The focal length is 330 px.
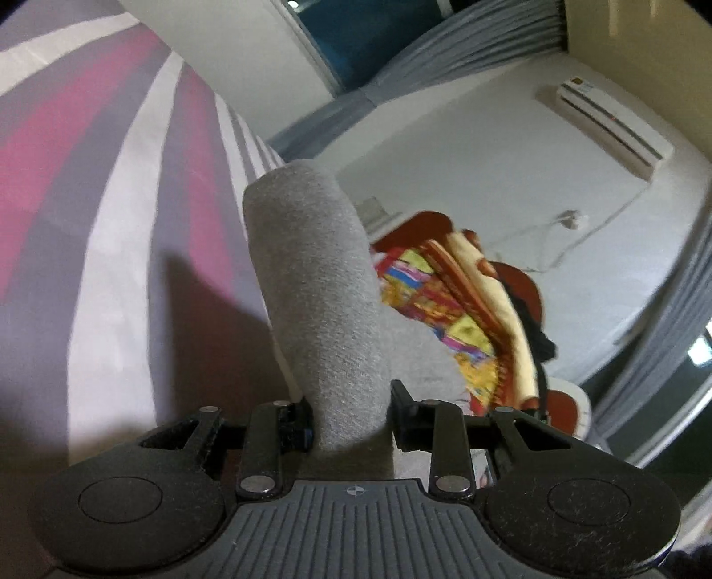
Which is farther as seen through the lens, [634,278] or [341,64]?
[341,64]

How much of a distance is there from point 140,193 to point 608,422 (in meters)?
1.502

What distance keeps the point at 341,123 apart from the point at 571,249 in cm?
133.5

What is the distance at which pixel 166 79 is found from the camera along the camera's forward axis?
1.334 ft

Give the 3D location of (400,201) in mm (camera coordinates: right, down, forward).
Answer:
(233, -570, 1713)

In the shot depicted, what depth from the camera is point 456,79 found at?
1.674 meters

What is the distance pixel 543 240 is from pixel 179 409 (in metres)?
1.539

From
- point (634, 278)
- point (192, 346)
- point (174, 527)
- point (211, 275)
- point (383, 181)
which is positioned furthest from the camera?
point (383, 181)

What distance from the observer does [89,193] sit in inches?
6.30

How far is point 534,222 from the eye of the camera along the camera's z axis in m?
1.356

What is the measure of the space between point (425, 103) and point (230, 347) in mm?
2078

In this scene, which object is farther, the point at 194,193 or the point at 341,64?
the point at 341,64

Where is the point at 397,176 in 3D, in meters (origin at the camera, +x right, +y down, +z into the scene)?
(0.231, -0.745, 1.772)

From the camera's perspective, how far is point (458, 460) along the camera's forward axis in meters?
0.069

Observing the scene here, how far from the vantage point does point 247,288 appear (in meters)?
0.316

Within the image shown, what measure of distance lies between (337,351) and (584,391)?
1382 millimetres

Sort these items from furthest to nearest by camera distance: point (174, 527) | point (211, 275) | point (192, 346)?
point (211, 275) > point (192, 346) > point (174, 527)

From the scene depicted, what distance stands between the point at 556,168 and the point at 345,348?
177.5cm

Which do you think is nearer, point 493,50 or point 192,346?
point 192,346

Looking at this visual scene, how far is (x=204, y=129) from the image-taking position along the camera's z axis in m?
0.457

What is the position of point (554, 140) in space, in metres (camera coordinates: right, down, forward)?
(1.078, -0.910, 1.408)

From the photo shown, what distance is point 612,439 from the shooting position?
0.937m

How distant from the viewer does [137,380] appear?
0.140 m
